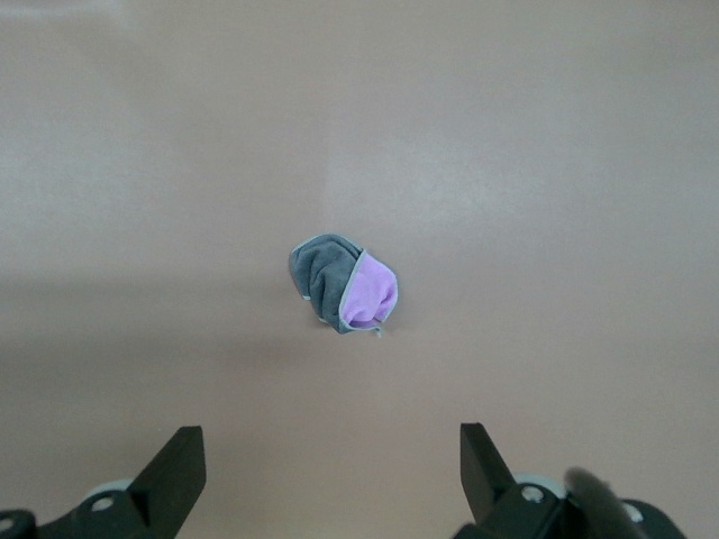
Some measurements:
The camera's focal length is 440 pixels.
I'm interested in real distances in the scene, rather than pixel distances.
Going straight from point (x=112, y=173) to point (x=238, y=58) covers 24.1 cm.
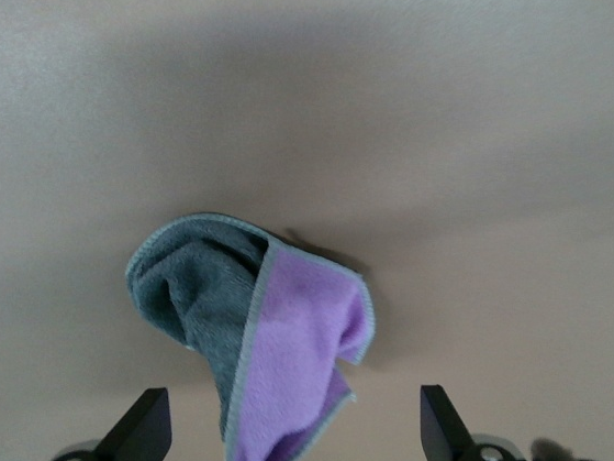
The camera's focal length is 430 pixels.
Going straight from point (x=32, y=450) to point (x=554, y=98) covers 48.6 cm.
